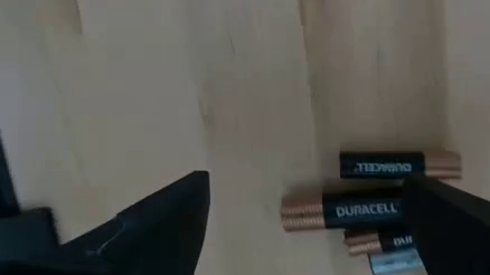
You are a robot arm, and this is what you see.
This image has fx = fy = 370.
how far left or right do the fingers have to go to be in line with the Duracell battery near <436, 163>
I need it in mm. Right by 49 millimeters
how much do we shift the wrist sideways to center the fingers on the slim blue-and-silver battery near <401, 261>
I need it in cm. Right by 4.0 centimeters
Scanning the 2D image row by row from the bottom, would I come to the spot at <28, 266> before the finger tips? Yes
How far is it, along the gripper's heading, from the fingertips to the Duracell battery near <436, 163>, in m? 0.022 meters
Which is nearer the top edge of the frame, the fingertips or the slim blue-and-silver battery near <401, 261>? The fingertips
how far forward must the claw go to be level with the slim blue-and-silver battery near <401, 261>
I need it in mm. 17 millimeters
